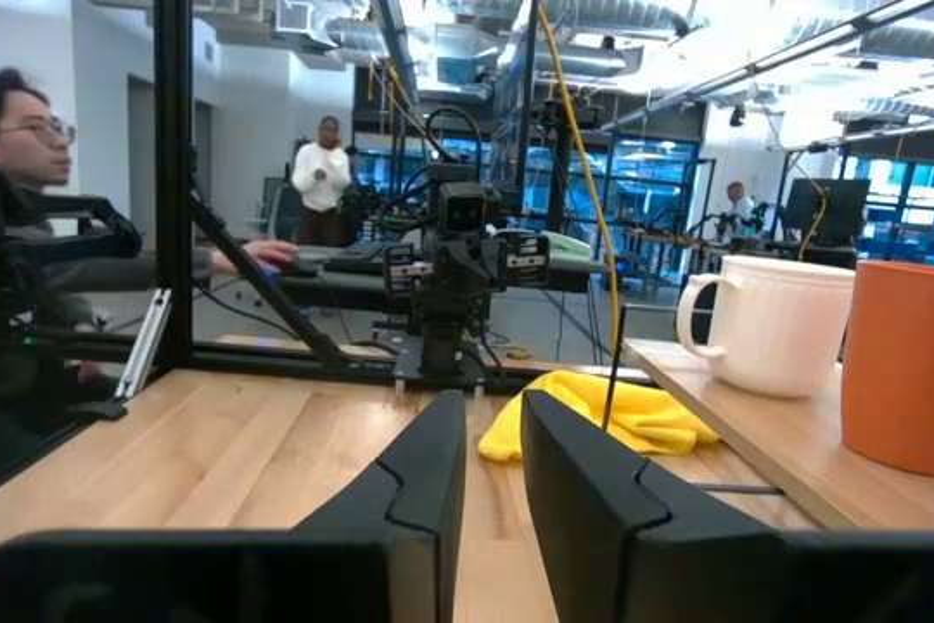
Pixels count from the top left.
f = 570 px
Q: Distance, please: fingertips to the white mug near (784, 300). A rough figure will do. Reply in plain English.
A: The white mug near (784, 300) sits 336 mm from the gripper's fingertips.
Q: Estimate the distance between the camera and the cup near (922, 395). A rough figure will do. Reply in plain English.
A: The cup near (922, 395) sits 274 mm from the camera.
Q: Would lining up on the cup near (922, 395) mean heading right? Answer yes or no.
A: yes
